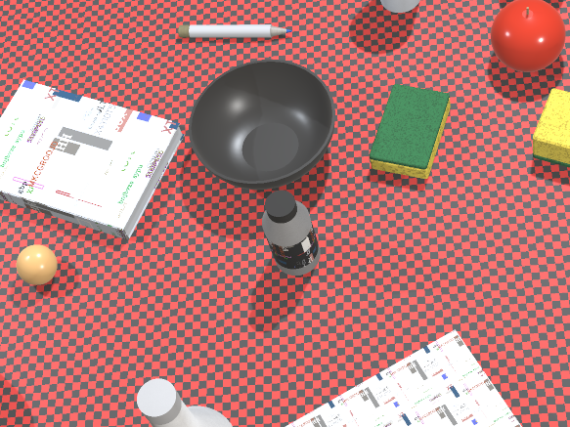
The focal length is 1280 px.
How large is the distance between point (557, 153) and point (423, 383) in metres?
0.29

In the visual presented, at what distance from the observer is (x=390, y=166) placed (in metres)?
1.36

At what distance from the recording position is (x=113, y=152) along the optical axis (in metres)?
1.41

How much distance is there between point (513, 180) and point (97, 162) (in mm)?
451

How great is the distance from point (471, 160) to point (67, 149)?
0.45 meters

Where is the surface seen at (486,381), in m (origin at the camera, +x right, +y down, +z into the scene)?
(0.187, 0.156, 1.199)

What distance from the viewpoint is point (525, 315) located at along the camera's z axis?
4.141 ft

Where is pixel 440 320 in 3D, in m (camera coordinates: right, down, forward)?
(0.154, 0.106, 1.274)

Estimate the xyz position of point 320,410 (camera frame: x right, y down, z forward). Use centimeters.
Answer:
(3.3, 18.6, 121.2)

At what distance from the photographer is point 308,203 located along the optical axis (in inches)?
53.81

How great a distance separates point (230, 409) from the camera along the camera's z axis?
1265 mm

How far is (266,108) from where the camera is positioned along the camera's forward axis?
1426mm

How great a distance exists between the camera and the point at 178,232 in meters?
1.38

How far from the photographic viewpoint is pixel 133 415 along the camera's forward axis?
127.9 centimetres

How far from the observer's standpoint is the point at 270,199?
1250 millimetres
